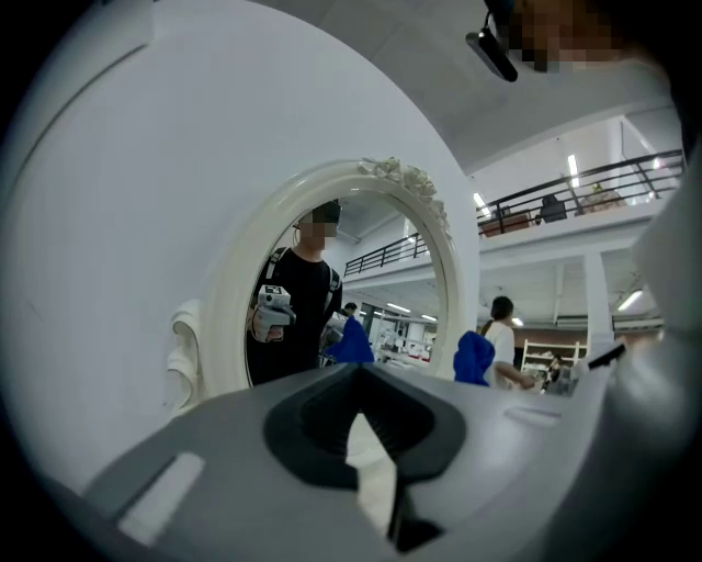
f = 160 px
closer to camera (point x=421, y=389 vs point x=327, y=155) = point x=421, y=389
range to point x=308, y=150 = 0.245 metres
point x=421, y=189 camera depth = 0.342 metres
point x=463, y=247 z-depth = 0.527 metres
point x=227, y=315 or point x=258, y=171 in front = point x=227, y=315
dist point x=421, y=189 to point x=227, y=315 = 0.438 metres
